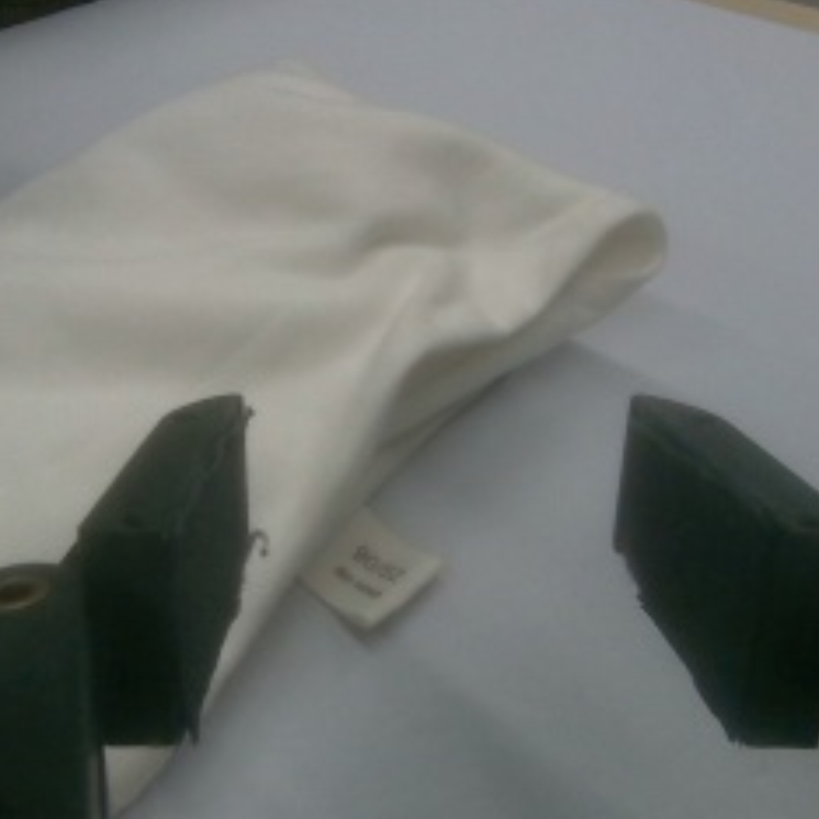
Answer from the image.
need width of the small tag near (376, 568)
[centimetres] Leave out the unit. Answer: 2.1
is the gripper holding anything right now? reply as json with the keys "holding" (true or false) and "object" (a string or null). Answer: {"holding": false, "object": null}
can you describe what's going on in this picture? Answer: a piece of cream-coloured cloth, maybe a garment, lies loosely folded on a pale, plain surface. a small label with printed text sticks out from its edge. two dark gripper fingers are spread open in the foreground.
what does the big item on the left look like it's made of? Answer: soft woven or knit fabric
